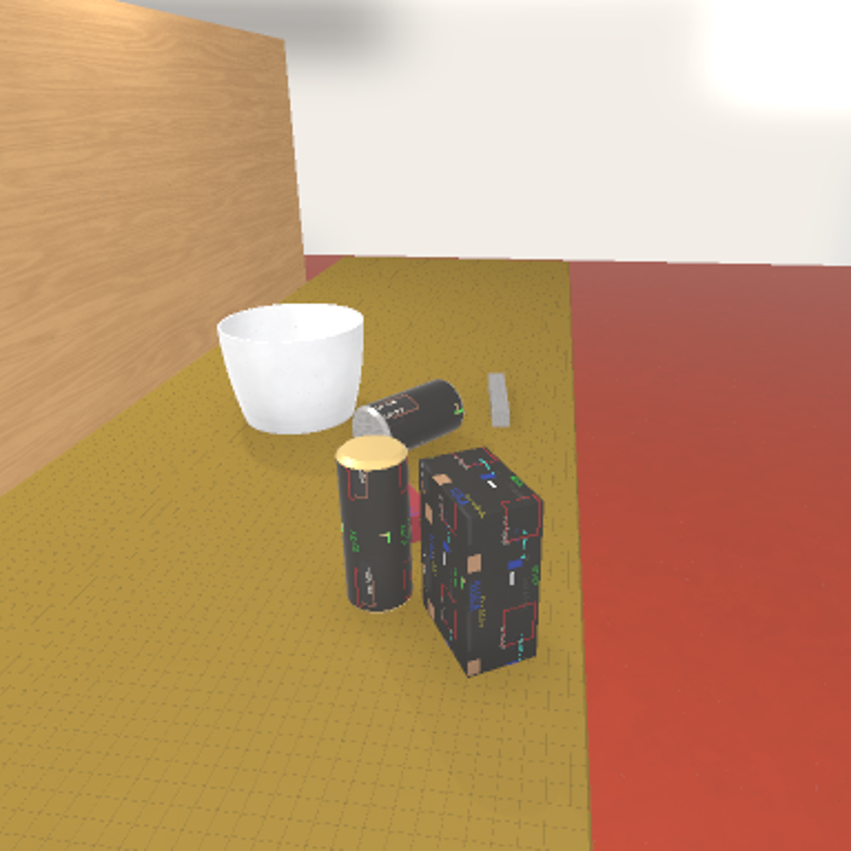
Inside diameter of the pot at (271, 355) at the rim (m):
0.171 metres
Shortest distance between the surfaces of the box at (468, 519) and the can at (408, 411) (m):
0.229 metres
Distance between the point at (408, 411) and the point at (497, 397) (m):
0.172 metres
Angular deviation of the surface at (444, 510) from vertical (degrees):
1°
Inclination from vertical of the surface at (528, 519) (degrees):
0°
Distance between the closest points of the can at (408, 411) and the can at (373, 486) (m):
0.193 metres
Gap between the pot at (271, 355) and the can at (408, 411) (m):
0.065 metres
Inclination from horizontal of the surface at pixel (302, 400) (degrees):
79°
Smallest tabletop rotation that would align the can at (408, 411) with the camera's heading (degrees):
46°
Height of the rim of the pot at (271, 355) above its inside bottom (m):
0.116 metres
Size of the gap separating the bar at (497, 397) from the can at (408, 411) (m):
0.045 metres
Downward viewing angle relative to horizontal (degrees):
24°
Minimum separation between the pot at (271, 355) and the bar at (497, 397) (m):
0.170 metres
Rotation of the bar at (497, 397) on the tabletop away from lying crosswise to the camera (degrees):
87°
